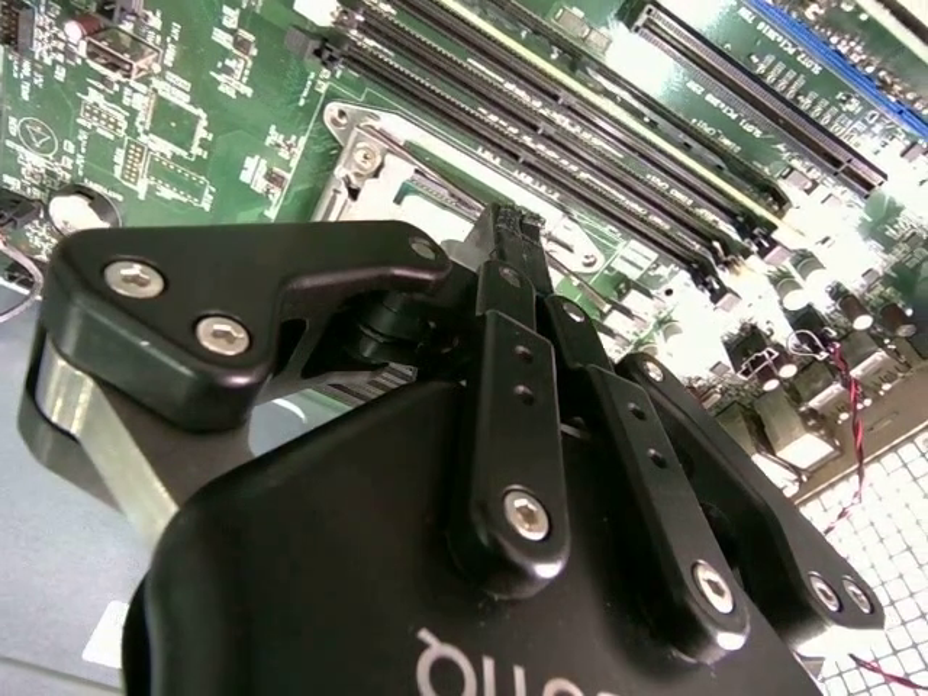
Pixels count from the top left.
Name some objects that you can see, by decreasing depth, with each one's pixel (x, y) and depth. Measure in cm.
1. red and black wire: [853, 386]; 18.9 cm
2. green motherboard: [690, 168]; 17.8 cm

